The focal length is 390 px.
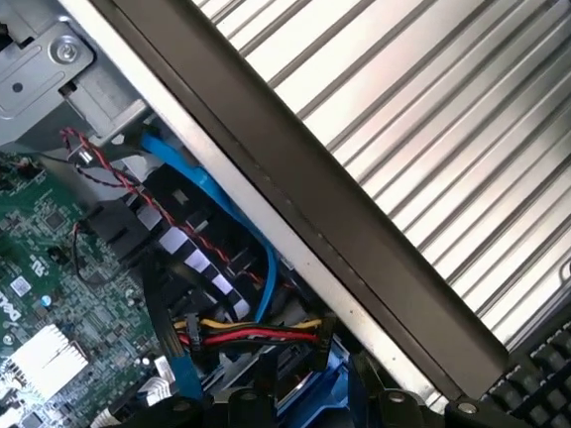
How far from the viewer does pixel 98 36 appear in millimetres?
175

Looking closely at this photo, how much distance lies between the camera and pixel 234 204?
188 millimetres

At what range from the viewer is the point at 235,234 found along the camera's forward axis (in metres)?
0.238

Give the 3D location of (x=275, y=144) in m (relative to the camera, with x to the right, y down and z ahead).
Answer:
(-0.005, -0.031, 0.174)

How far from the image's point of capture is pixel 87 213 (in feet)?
0.800

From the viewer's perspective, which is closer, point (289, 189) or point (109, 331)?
point (289, 189)

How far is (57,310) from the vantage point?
0.311 m

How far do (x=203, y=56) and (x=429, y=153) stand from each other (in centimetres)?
25.9

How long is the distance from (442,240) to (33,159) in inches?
14.33

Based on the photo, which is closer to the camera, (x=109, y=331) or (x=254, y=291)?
(x=254, y=291)

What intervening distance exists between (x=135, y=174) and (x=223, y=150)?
0.309 feet

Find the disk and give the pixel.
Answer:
[318,383]

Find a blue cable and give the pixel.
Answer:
(202, 179)

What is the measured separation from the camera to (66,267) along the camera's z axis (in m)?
0.314

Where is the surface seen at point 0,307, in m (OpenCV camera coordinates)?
(-0.228, 0.075, 0.309)

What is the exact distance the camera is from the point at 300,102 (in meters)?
0.362

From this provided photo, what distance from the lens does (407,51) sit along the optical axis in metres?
0.373

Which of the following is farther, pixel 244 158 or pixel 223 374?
pixel 223 374

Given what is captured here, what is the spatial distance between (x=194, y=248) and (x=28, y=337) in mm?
184

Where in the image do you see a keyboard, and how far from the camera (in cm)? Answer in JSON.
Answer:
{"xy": [564, 372], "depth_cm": 32.2}
